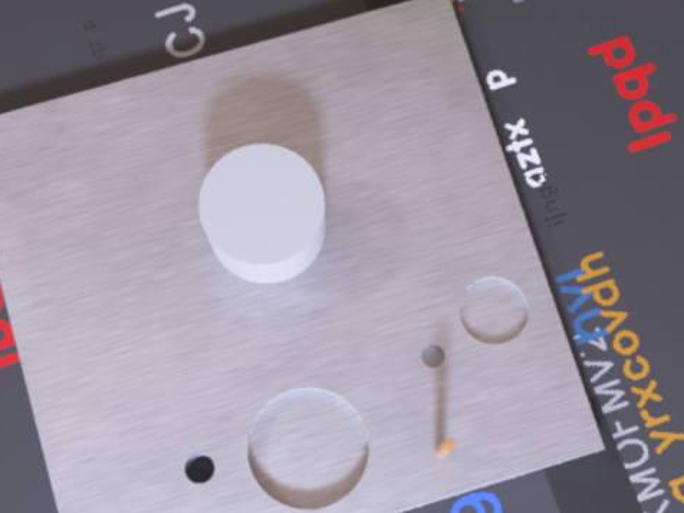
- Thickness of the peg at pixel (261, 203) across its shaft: 0.047 m
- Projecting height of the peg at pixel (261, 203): 0.029 m
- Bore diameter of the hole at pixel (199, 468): 0.011 m
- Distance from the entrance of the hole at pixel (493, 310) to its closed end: 0.003 m
